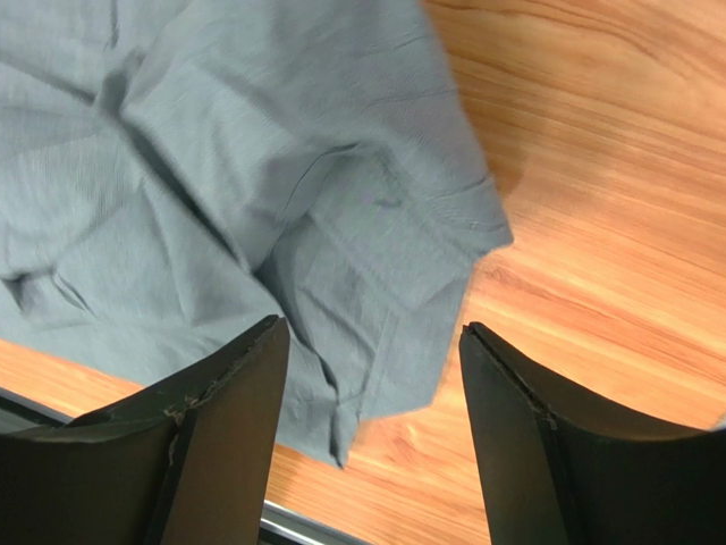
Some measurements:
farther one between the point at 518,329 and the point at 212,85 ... point at 518,329
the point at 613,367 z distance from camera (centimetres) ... 27.1
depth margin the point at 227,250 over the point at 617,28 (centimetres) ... 6.9
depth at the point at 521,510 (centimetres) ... 8.6
